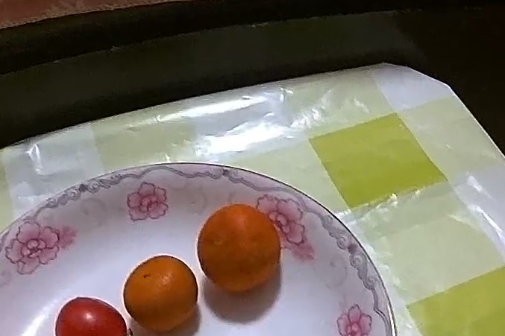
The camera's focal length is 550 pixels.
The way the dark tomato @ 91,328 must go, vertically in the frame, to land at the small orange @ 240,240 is up.
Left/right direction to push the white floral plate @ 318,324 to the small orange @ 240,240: left.
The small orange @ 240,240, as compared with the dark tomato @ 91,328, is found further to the right in the image.
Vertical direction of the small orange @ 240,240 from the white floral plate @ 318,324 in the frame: up
